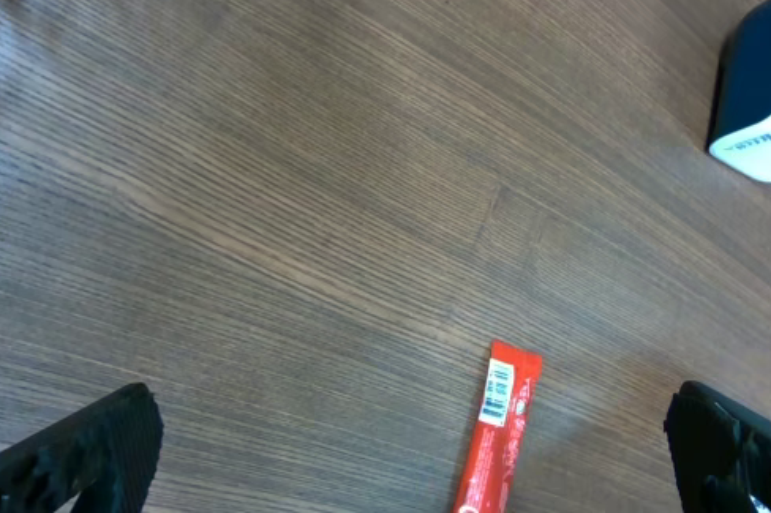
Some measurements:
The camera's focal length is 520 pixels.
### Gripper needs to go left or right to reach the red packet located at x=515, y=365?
Right

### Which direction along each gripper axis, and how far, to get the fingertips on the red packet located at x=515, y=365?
Right: 2.2 in, then down: 4.7 in, then forward: 6.0 in

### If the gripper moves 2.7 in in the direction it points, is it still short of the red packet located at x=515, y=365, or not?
Yes

